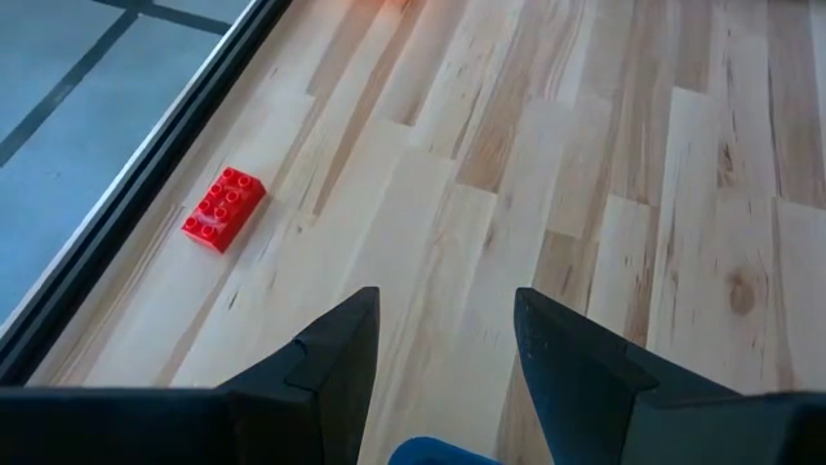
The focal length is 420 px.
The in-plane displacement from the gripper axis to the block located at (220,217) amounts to 15.9 cm left and 3.9 cm down.
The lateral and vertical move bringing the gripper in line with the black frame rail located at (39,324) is 27.2 cm left and 10.0 cm down.
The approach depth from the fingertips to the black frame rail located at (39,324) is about 15.1 cm.
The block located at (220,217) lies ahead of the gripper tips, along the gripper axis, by 20.4 cm.
